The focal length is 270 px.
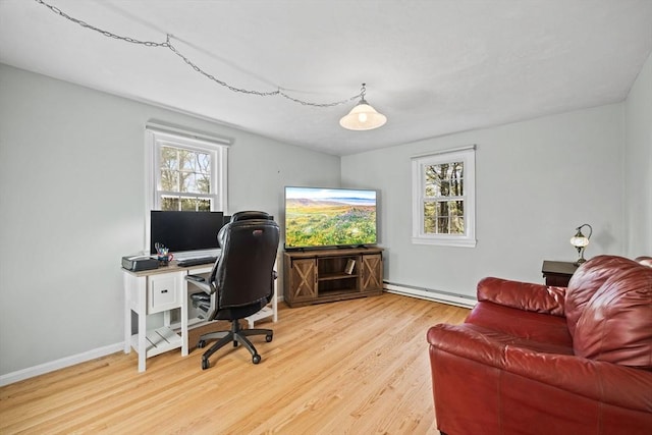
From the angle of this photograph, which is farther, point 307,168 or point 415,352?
point 307,168

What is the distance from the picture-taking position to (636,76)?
2.24m

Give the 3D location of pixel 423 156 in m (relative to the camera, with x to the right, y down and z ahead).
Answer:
(1.48, -0.93, 4.08)

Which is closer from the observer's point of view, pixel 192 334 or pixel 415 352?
pixel 415 352

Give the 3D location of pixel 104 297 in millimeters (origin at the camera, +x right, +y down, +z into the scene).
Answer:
(-2015, 732, 2434)

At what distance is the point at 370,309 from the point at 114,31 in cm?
363

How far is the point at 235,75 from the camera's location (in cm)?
220

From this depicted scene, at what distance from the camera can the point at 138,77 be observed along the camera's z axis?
222 cm

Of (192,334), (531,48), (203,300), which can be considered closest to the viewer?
(531,48)

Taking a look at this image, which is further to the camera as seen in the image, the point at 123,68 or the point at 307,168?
the point at 307,168

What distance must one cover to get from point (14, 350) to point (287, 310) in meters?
2.44

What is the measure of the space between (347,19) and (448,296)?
3587 mm

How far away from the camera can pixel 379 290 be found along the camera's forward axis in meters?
4.26

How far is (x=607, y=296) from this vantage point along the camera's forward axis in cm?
121

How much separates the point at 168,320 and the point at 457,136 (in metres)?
4.28

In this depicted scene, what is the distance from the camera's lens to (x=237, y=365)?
88.4 inches

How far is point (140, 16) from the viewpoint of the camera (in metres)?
1.56

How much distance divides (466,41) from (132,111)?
296 centimetres

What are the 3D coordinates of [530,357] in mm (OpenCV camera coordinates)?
(821, 561, 1076)

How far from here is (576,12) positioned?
1.53 meters

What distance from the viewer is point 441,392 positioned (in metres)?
1.32

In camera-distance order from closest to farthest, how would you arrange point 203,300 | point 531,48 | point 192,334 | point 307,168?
point 531,48, point 203,300, point 192,334, point 307,168

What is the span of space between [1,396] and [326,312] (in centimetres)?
279
